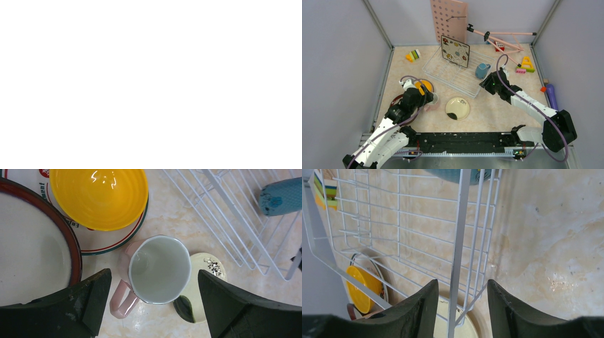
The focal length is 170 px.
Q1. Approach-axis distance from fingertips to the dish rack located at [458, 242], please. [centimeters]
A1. Looks like 1 cm.

